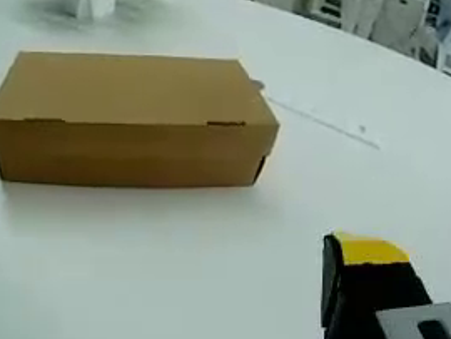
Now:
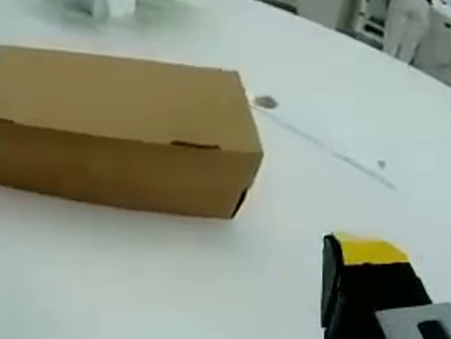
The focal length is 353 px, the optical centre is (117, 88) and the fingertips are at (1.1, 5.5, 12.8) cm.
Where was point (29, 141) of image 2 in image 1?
[71, 137]
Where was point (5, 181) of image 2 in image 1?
[43, 177]
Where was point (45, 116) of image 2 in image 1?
[83, 113]
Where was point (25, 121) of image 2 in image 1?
[72, 119]
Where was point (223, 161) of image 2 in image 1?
[245, 136]
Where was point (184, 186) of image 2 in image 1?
[213, 161]
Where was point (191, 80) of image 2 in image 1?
[201, 71]
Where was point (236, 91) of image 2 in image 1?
[242, 76]
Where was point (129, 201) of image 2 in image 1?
[162, 181]
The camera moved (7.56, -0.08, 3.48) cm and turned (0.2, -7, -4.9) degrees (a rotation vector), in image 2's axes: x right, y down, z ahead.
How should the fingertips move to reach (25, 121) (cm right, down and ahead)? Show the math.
Same point in image 1: (72, 119)
Lens distortion: small
With the camera's turn undone = (72, 119) rotated by (-0.2, 7, 4.9) degrees = (113, 118)
Disparity in x = 113 - 25 = 88 px
Pixels from centre = 113 - 117 = -4 px
Depth = (focal length × move right - pixels from centre × move ahead) / disparity = (353 × 7.56 - (-4) × 3.48) / 88 = (2668.68 - (-13.92)) / 88 = 2682.6 / 88 = 30.5 cm
Right of the camera ≈ -8.1 cm
Down from the camera ≈ 2.9 cm
Offset = (right, down, depth) - fingertips = (-8.1, 2.9, 30.5) - (1.1, 5.5, 12.8) = (-9.2, -2.6, 17.7) cm
Would the fingertips close on that exact spot? no
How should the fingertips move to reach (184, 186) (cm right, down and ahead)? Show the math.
Same point in image 1: (213, 161)
Lens distortion: small
With the camera's turn undone = (213, 161) rotated by (-0.2, 7, 4.9) degrees = (254, 175)
Disparity in x = 254 - 184 = 70 px
Pixels from centre = 254 - 117 = 137 px
Depth = (focal length × move right - pixels from centre × move ahead) / disparity = (353 × 7.56 - 137 × 3.48) / 70 = (2668.68 - 476.76) / 70 = 2191.92 / 70 = 31.3 cm
Right of the camera ≈ 6.2 cm
Down from the camera ≈ 9.1 cm
Offset = (right, down, depth) - fingertips = (6.2, 9.1, 31.3) - (1.1, 5.5, 12.8) = (5.1, 3.6, 18.5) cm
Would the fingertips close on that exact spot? no
